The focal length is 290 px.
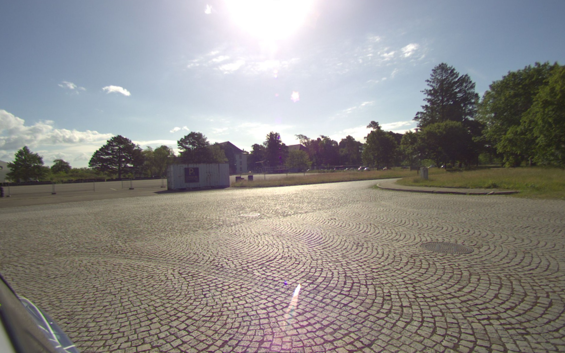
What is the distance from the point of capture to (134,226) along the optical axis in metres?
9.09

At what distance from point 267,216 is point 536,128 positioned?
28.0 meters

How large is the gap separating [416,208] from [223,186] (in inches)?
940

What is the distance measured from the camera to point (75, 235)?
7.99 metres

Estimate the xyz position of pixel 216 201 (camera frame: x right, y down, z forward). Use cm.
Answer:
(-347, 145, 1644)

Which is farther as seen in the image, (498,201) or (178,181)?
(178,181)

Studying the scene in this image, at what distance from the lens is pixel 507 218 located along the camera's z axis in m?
7.96

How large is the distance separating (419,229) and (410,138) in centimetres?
7332

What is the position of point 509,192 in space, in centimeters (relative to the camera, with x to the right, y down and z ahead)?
(1085, 76, 1374)

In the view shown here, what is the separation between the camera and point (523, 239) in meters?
5.73

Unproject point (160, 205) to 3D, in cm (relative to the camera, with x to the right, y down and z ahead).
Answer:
(-634, 156, 1579)

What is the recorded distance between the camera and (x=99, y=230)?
339 inches

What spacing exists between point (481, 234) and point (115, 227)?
983cm

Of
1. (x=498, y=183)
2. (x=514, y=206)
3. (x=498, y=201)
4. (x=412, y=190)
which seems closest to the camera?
(x=514, y=206)

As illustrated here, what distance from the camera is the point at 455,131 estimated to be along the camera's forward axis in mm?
65252

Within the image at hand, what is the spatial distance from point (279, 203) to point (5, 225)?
10.6 m

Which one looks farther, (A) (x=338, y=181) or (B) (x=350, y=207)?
(A) (x=338, y=181)

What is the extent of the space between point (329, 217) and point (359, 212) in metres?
1.47

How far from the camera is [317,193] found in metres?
20.6

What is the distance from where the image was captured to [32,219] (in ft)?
39.5

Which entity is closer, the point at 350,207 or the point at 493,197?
the point at 350,207

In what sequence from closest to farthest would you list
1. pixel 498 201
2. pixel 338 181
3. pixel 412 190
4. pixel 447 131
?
pixel 498 201 < pixel 412 190 < pixel 338 181 < pixel 447 131

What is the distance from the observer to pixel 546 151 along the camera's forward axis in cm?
3095
